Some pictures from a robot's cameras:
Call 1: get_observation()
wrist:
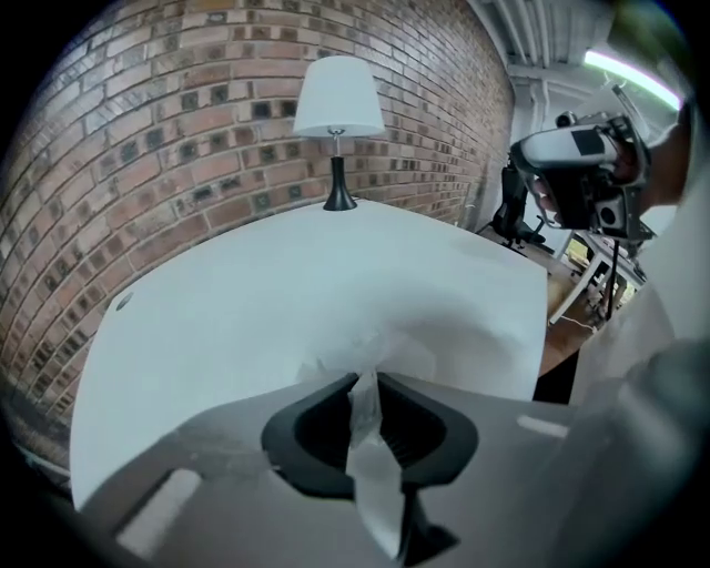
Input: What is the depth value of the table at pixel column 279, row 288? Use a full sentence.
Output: The table at pixel column 279, row 288 sits 19.1 cm from the camera.
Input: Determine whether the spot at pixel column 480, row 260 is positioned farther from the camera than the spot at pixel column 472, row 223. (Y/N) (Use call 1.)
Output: N
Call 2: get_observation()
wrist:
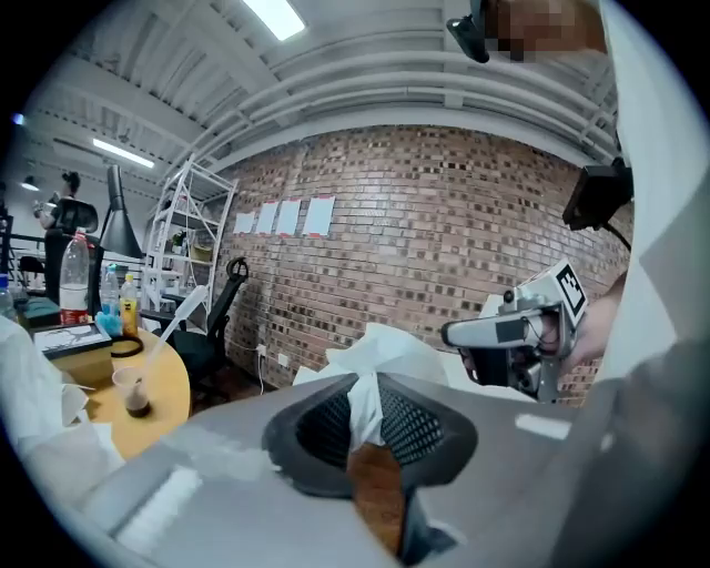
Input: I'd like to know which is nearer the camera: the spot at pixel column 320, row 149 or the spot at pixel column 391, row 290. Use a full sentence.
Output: From the camera's viewpoint, the closer of the spot at pixel column 320, row 149 and the spot at pixel column 391, row 290 is the spot at pixel column 391, row 290.
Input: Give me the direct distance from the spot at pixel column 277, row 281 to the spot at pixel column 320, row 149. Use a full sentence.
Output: The 3D distance between the spot at pixel column 277, row 281 and the spot at pixel column 320, row 149 comes to 121.0 cm.
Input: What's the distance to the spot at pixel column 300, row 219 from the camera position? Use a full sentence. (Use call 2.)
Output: The camera depth at the spot at pixel column 300, row 219 is 120.4 cm.
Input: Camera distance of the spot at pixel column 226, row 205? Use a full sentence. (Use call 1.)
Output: From where the picture was taken, the spot at pixel column 226, row 205 is about 33.4 cm away.
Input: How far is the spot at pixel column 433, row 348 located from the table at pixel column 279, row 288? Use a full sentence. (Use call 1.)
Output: The Euclidean distance from the spot at pixel column 433, row 348 to the table at pixel column 279, row 288 measures 17.9 cm.
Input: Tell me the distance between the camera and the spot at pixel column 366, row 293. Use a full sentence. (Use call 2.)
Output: From the lens, the spot at pixel column 366, row 293 is about 102.4 cm away.
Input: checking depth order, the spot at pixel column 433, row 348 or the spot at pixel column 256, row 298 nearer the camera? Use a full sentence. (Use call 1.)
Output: Between the spot at pixel column 433, row 348 and the spot at pixel column 256, row 298, the lens is nearest to the spot at pixel column 433, row 348.
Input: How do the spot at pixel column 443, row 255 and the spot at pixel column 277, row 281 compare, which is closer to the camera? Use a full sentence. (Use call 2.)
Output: Checking the spot at pixel column 443, row 255 against the spot at pixel column 277, row 281, the one with less depth is the spot at pixel column 443, row 255.
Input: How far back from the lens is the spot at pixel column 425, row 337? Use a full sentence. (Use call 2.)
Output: As far as I can tell, the spot at pixel column 425, row 337 is 90.9 cm from the camera.
